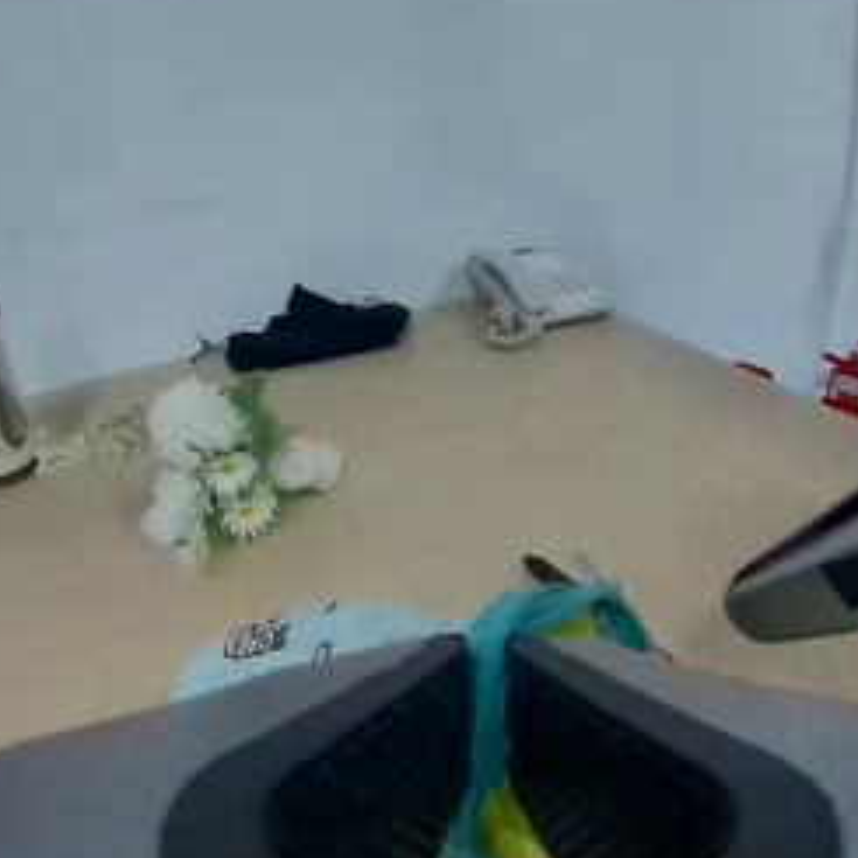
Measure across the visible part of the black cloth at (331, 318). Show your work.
Physical size ≈ 25.4 cm
Edges: (229, 337), (402, 306)
Size in pixels = √((402 − 229)² + (337 − 306)²) = 176 px
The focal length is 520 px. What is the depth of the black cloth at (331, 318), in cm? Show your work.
Distance = focal length × physical size / size in pixels = 520 × 25.4 / 176 = 75.0 cm
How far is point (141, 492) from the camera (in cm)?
42.0
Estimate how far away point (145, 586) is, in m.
0.320
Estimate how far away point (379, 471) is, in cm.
44.6
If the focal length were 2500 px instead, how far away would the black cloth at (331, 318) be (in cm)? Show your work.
Distance = focal length × physical size / size in pixels = 2500 × 25.4 / 176 = 360.8 cm
